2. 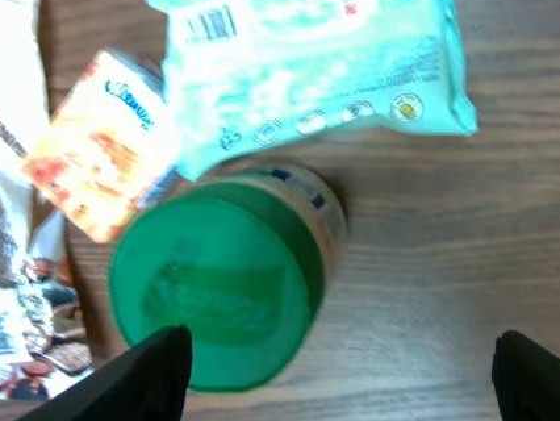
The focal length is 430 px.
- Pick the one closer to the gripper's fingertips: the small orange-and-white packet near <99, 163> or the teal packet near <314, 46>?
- The teal packet
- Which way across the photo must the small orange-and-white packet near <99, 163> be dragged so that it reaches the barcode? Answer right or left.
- Right
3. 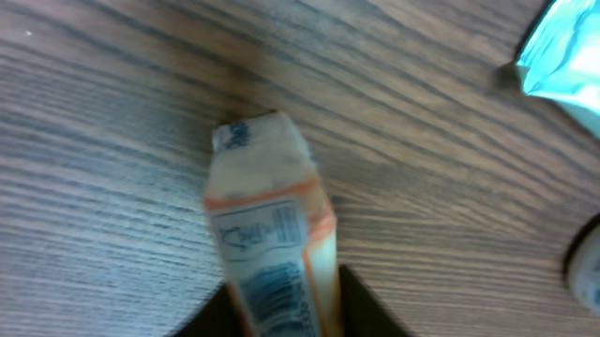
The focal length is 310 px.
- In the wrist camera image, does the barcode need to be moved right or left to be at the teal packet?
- Right
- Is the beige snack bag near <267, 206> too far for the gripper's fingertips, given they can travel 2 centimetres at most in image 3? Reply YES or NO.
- YES
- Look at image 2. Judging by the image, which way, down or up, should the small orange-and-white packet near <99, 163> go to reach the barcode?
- Up
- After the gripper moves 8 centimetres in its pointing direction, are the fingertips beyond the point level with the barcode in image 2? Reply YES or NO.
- NO
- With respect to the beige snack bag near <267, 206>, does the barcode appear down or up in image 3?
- Down
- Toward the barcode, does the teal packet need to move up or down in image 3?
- Down
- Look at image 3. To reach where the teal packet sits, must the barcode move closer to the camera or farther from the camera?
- Farther
